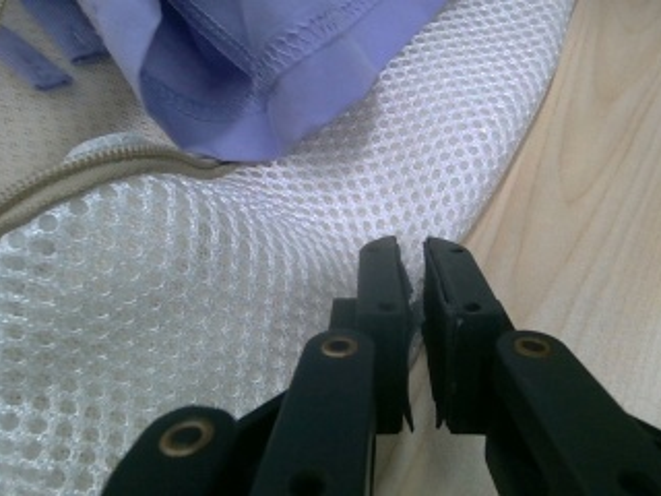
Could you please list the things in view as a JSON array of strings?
["white mesh bag", "zipper", "purple fabric", "light wooden surface", "black gripper"]
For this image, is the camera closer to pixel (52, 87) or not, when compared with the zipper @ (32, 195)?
nope
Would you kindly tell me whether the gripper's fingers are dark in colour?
Yes, the gripper's fingers are black.
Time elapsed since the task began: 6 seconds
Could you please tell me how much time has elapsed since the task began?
6 seconds have elapsed since the task began.
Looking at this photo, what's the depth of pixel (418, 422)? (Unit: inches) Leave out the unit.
4.1
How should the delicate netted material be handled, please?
Please grip it gently and avoid tugging sharply, so that the netting does not snag or tear.
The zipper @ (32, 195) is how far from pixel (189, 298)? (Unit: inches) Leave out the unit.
1.4
